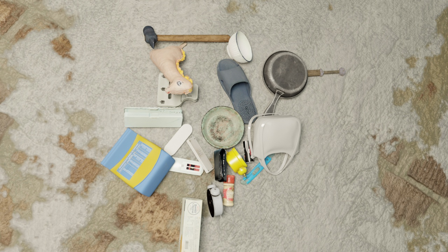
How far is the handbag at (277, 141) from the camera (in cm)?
116.5
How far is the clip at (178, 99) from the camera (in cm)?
116.1
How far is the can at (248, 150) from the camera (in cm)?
117.6
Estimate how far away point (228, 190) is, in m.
1.114
